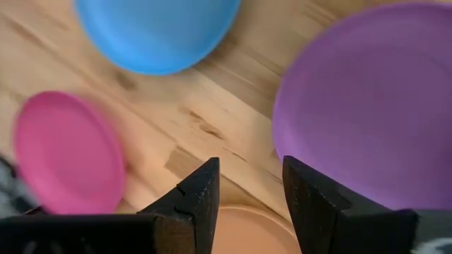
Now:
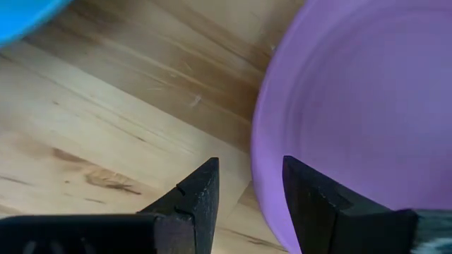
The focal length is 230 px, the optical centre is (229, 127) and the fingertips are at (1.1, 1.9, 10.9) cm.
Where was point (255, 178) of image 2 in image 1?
[276, 145]
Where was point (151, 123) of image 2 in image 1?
[232, 104]
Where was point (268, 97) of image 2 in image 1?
[285, 89]
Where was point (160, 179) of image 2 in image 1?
[231, 132]
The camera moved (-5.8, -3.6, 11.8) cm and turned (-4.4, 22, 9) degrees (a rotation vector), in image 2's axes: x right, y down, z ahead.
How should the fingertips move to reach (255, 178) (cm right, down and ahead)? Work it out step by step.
Match in image 1: (276, 145)
Lens distortion: small
With the camera's turn undone = (276, 145) rotated by (4.4, -22, -9) degrees = (188, 127)
Disparity in x = 188 - 255 = -67 px
Pixels from centre = 188 - 229 = -41 px
Depth = (focal length * move right - pixels from centre * move ahead) / disparity = (230 * (-5.8) - (-41) * 11.8) / (-67) = (-1334 - (-483.8)) / (-67) = -850.2 / (-67) = 12.7 cm
Right of the camera = (x - centre x) * depth / focal length = (255 - 229) * 12.7 / 230 = 1.4 cm
Down from the camera = (y - centre y) * depth / focal length = (178 - 127) * 12.7 / 230 = 2.8 cm
Offset = (right, down, depth) - fingertips = (1.4, 2.8, 12.7) - (1.1, 1.9, 10.9) = (0.3, 0.9, 1.8) cm
Between the fingers? maybe
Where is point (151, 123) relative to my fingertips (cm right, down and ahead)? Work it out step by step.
Match in image 1: (232, 104)
Lens distortion: small
With the camera's turn undone = (232, 104) rotated by (4.4, -22, -9) degrees = (134, 91)
Disparity in y = 91 - 123 = -32 px
Pixels from centre = 91 - 127 = -36 px
Depth = (focal length * move down - pixels from centre * move ahead) / disparity = (230 * (-3.6) - (-36) * 11.8) / (-32) = (-828 - (-424.8)) / (-32) = -403.2 / (-32) = 12.6 cm
Right of the camera = (x - centre x) * depth / focal length = (151 - 229) * 12.6 / 230 = -4.3 cm
Down from the camera = (y - centre y) * depth / focal length = (123 - 127) * 12.6 / 230 = -0.2 cm
Offset = (right, down, depth) - fingertips = (-4.3, -0.2, 12.6) - (1.1, 1.9, 10.9) = (-5.4, -2.1, 1.7) cm
Between the fingers? no
